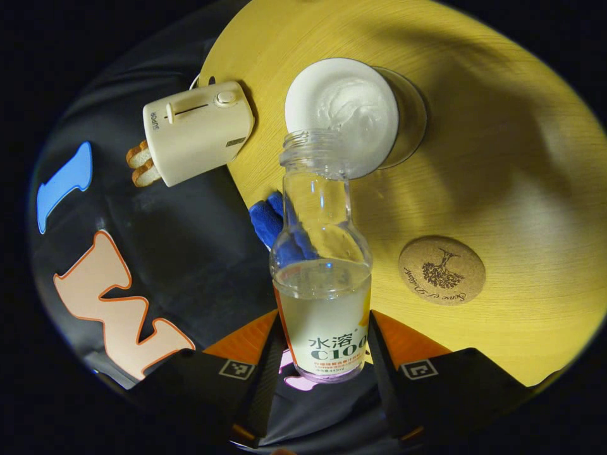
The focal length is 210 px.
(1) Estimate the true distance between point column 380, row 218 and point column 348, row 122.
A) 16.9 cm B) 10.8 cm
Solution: B
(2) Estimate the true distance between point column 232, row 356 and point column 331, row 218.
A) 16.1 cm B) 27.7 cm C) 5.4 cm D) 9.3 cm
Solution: D
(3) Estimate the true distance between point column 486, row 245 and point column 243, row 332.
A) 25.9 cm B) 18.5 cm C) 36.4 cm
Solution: B
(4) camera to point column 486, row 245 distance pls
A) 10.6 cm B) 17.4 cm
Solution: A
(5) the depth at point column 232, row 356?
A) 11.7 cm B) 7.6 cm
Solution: B
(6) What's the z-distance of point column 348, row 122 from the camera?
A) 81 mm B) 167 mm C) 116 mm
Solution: C
